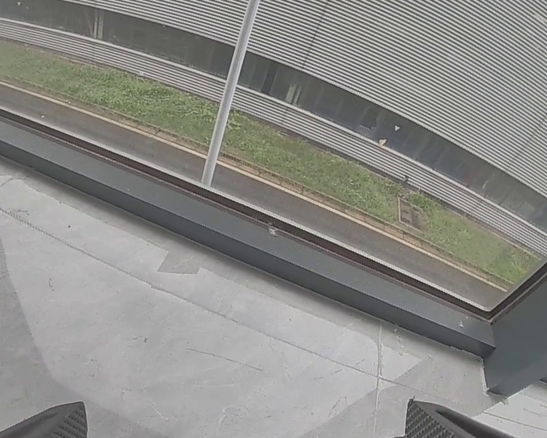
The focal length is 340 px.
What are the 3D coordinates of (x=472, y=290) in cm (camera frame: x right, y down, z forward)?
(40.8, 14.2, 64.6)

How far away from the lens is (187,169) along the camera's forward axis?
2.054ft

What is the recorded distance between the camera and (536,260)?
1.846 ft

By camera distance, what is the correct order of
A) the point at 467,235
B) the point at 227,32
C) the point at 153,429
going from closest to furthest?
the point at 153,429 < the point at 227,32 < the point at 467,235

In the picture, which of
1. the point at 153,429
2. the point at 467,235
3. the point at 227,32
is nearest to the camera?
the point at 153,429

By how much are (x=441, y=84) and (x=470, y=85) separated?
41mm

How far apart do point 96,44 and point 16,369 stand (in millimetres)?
520

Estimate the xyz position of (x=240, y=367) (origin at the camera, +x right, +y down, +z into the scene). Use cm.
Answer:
(-4.6, 21.7, 47.4)

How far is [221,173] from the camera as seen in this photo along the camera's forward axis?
616 mm

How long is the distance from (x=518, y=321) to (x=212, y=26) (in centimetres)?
74.9

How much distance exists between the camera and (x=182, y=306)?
51.7 cm

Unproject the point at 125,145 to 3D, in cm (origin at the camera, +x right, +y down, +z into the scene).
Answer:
(-28.3, -14.4, 62.4)

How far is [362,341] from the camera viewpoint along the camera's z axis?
58.5cm

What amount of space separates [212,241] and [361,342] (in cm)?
32.3

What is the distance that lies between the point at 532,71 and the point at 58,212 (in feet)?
2.580

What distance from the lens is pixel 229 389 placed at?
44.2cm

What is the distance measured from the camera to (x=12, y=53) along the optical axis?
0.535 meters

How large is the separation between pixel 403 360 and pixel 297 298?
0.228 metres

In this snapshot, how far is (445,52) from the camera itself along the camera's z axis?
41.3 centimetres

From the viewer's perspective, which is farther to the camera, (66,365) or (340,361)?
(340,361)

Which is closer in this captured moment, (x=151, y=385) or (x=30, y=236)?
(x=151, y=385)

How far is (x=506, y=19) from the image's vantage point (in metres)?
0.364
